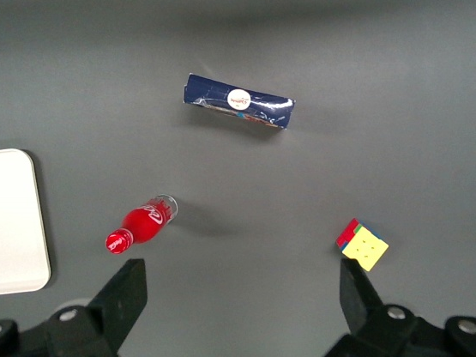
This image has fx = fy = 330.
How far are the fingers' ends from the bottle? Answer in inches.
14.3
